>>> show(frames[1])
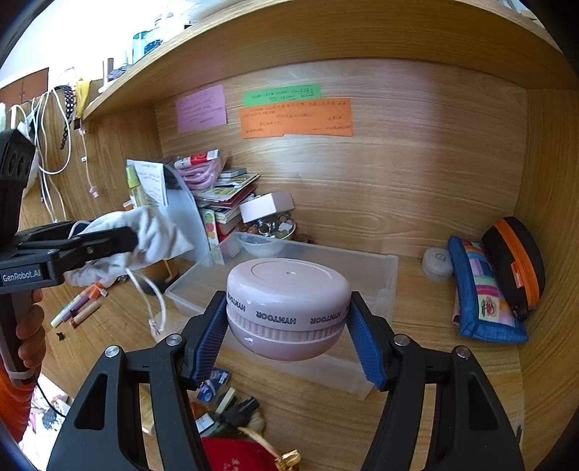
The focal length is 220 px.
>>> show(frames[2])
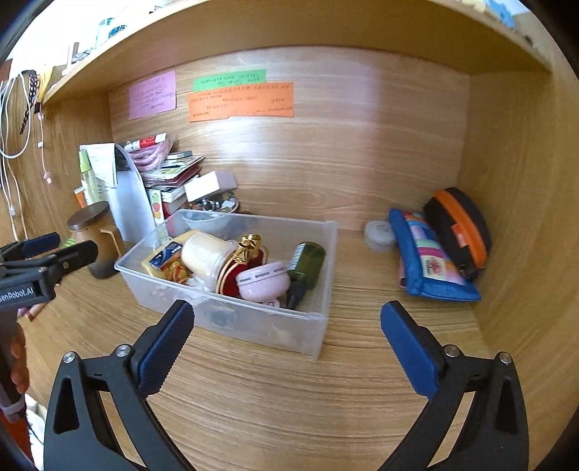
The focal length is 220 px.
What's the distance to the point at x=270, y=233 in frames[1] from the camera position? Depth: 387mm.
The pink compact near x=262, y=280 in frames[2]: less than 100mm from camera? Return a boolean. false
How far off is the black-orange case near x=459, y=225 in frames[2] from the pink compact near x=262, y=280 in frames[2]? Roughly 265mm in a straight line.
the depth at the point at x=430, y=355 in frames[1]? Around 66mm.
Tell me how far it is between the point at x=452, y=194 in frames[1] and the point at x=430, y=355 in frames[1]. Around 331mm, point to point.
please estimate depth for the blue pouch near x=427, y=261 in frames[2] It's 247mm away.
